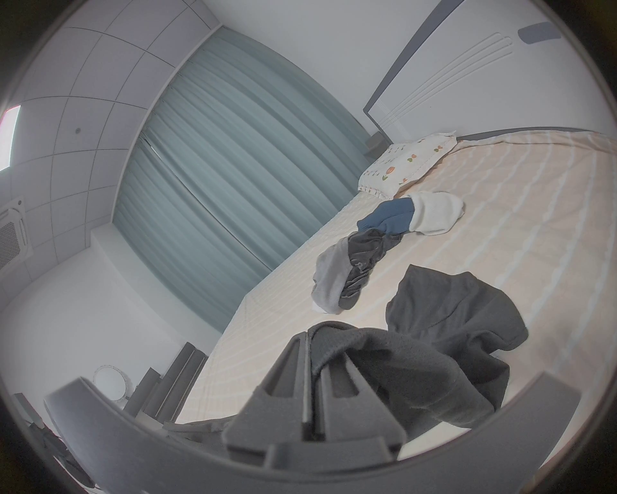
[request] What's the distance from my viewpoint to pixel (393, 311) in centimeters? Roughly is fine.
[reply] 26 centimetres
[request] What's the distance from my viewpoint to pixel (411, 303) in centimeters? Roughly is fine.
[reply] 23 centimetres
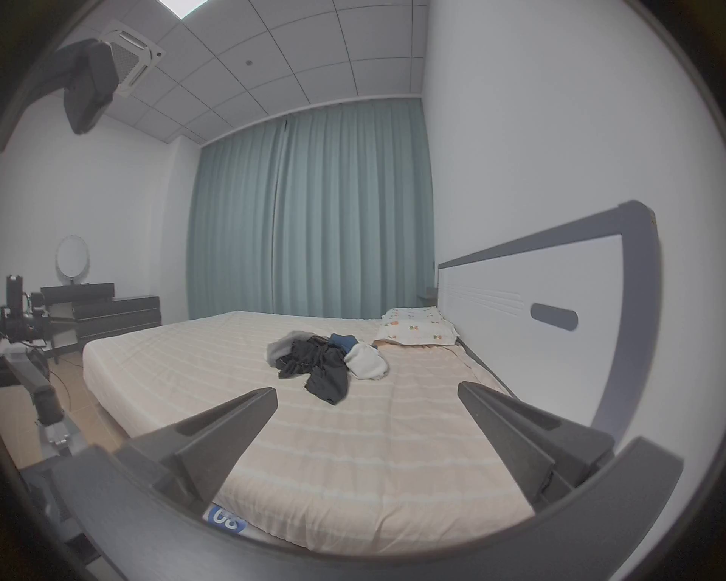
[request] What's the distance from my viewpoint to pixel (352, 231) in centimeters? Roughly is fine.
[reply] 191 centimetres
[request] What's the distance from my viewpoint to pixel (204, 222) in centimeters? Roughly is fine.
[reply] 221 centimetres
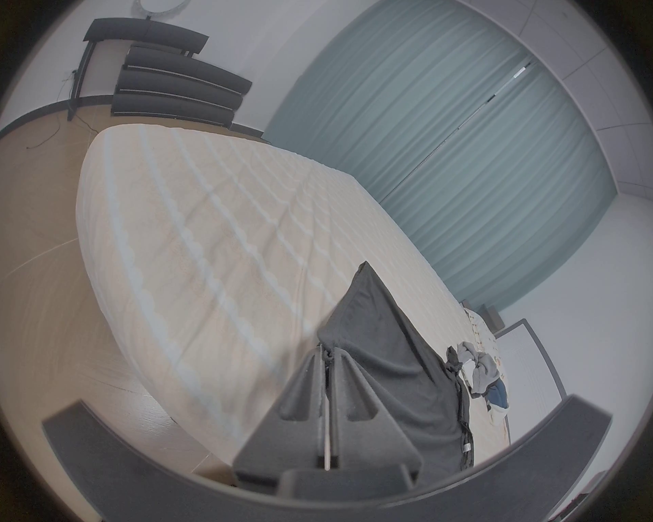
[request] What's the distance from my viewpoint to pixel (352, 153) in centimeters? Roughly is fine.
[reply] 151 centimetres
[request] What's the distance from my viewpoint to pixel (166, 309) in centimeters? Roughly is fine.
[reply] 13 centimetres
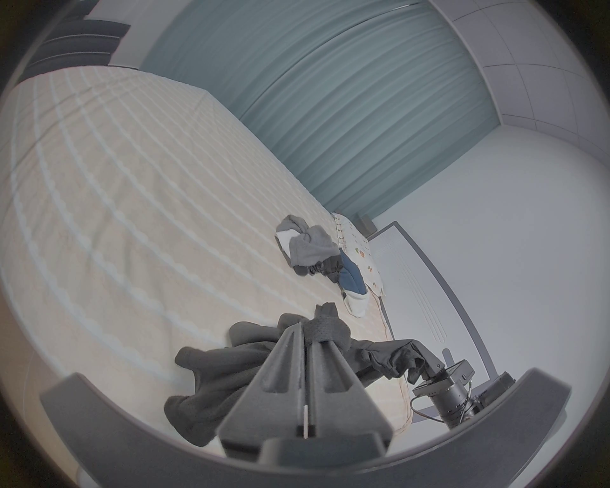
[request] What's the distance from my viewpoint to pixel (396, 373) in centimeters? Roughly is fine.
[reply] 19 centimetres
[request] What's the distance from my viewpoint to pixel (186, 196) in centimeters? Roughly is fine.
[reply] 32 centimetres
